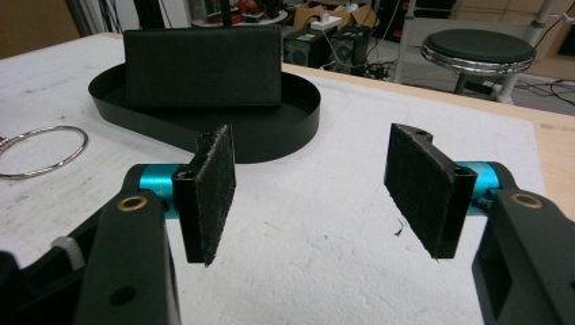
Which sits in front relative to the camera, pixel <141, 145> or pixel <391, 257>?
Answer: pixel <391, 257>
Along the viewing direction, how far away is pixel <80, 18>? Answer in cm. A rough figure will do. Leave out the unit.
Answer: 151
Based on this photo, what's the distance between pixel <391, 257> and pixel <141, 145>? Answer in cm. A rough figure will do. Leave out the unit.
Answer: 26
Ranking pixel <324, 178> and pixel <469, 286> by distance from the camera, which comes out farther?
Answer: pixel <324, 178>
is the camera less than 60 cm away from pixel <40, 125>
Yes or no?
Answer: Yes
